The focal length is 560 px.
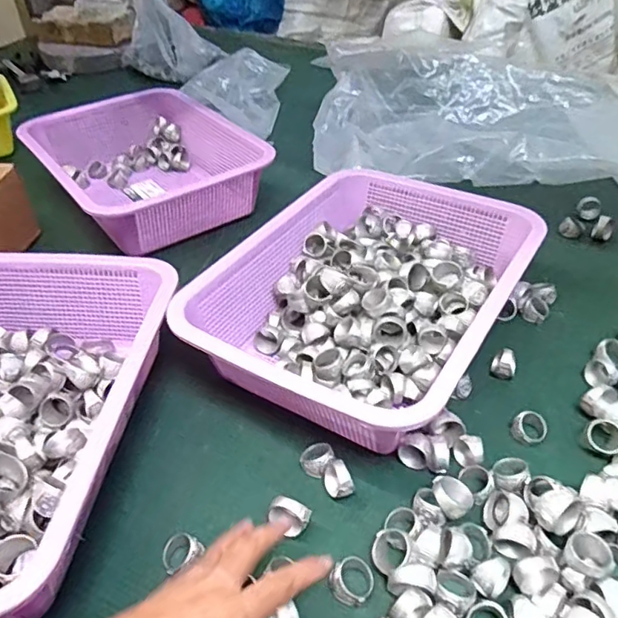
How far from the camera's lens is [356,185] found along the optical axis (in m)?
0.599

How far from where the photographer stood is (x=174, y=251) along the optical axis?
63.2cm

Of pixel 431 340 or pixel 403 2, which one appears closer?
pixel 431 340

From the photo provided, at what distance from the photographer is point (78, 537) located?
1.178 ft

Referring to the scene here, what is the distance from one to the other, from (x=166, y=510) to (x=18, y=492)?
95mm

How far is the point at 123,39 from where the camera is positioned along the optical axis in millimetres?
1086

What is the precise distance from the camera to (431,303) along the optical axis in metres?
0.495

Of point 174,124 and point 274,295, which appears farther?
point 174,124

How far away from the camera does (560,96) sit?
2.743ft

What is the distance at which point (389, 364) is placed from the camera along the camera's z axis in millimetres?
458

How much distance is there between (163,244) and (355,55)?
47.5 centimetres

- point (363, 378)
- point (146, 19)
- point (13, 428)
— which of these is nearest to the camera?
point (13, 428)

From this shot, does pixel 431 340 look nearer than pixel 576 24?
Yes

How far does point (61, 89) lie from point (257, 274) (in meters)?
0.803

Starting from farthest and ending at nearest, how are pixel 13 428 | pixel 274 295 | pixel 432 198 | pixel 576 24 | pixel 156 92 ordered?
pixel 576 24 → pixel 156 92 → pixel 432 198 → pixel 274 295 → pixel 13 428

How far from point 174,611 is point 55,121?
678 millimetres

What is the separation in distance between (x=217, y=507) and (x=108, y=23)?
102.1 centimetres

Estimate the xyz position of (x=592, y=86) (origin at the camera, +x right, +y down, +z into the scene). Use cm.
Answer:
(41.9, -32.8, 84.2)

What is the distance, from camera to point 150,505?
1.252 feet

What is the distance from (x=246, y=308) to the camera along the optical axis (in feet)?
1.629

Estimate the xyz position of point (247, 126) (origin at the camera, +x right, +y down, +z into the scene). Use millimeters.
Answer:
(-93, -274, 853)

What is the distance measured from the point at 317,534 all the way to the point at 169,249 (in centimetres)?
37.8

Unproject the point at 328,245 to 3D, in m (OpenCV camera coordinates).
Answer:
(0.019, -0.061, 0.545)
